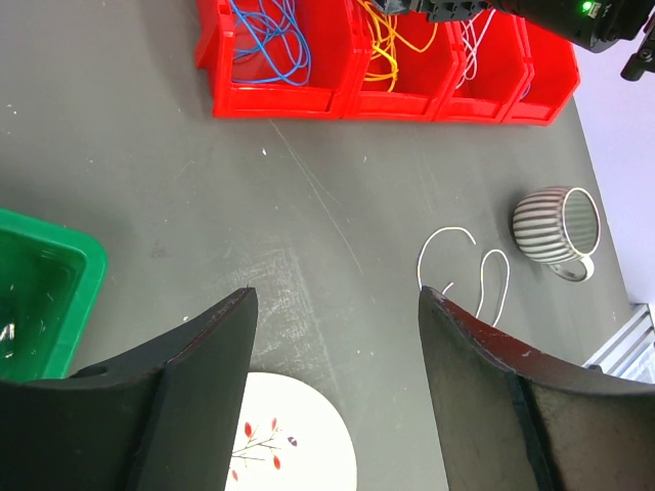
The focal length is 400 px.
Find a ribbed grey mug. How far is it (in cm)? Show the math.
Pixel: (556, 224)
Opposite edges: (514, 234), (600, 234)
Size in the image = 600 - 514 = 86 px
Physical size ≈ 11.0 cm
Distance from the camera = focal length × physical size / size in the image = 400 × 11.0 / 86 = 51.2 cm
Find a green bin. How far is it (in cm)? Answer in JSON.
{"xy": [53, 266], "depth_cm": 26.1}
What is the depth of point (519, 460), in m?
0.067
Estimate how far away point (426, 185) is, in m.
0.464
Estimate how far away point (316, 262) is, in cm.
37.9
